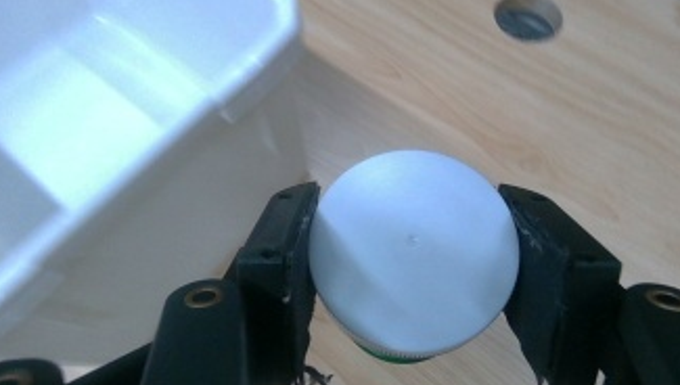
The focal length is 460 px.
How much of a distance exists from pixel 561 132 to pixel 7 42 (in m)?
0.37

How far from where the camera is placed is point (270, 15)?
7.08 inches

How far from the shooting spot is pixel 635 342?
0.200 feet

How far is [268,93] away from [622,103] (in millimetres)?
245

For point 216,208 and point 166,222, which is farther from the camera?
point 216,208

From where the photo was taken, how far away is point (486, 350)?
235 mm

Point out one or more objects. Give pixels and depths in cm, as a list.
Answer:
- white ball [411, 254]: 8.6 cm
- white tub [76, 107]: 31.5 cm
- bench [674, 149]: 27.8 cm

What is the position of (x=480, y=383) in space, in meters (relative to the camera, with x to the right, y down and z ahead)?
(0.072, 0.099, 0.229)

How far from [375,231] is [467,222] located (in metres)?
0.02

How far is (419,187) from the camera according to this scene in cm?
9.3

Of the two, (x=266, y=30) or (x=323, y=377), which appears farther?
(x=323, y=377)

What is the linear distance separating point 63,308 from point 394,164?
0.14 metres

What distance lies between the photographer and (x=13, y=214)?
285 millimetres

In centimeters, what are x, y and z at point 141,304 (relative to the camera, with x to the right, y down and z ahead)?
(-9.1, 5.2, 21.3)

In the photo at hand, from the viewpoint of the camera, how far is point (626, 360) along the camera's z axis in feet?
0.21

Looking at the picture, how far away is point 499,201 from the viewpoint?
91 mm

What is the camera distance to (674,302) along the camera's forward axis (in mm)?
65
